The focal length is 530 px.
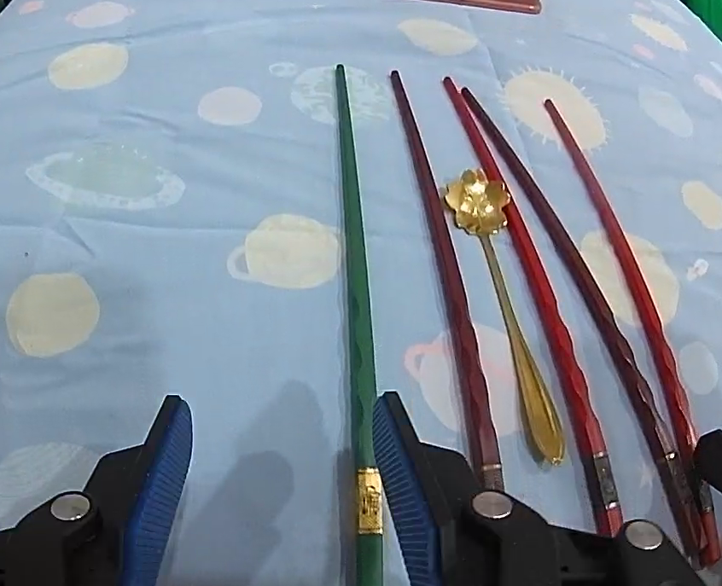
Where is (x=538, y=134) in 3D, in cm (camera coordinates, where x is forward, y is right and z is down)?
(25.3, 9.4, -8.0)

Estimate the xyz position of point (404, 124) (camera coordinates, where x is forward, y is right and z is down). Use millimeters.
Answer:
(239, 22, -79)

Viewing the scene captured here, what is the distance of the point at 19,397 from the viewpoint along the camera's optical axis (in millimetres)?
141

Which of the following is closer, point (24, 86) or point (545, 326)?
point (545, 326)

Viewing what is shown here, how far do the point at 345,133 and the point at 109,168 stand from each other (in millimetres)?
104

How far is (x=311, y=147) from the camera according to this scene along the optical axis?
220 millimetres

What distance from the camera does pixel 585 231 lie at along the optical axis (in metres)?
0.22

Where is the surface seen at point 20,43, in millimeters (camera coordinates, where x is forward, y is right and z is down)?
(242, -201, -152)

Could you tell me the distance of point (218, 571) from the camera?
5.02 inches

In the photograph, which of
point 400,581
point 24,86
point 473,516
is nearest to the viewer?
point 473,516

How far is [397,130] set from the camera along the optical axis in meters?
0.24

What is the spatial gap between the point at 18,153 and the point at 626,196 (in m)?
0.29

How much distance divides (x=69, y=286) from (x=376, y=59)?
19.8cm

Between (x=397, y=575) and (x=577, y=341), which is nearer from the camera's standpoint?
(x=397, y=575)

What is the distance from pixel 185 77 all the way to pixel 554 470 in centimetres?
23.9

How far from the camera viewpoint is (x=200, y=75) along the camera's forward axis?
240 millimetres

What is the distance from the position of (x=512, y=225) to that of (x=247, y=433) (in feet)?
0.44

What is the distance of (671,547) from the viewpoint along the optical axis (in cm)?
6.8

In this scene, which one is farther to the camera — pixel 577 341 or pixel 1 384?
pixel 577 341

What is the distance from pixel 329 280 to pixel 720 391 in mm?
176

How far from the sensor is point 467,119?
246 millimetres

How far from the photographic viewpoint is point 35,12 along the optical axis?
26.4 centimetres

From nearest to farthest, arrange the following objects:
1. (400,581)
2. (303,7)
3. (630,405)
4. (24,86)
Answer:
1. (400,581)
2. (630,405)
3. (24,86)
4. (303,7)
